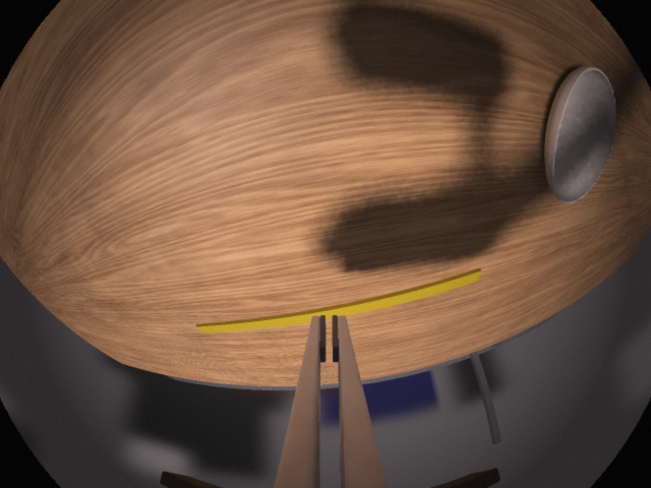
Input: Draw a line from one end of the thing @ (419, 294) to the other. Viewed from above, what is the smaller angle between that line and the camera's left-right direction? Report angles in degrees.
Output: 16
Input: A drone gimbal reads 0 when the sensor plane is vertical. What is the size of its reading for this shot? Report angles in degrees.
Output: 47
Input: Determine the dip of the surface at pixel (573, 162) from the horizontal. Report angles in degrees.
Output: 0
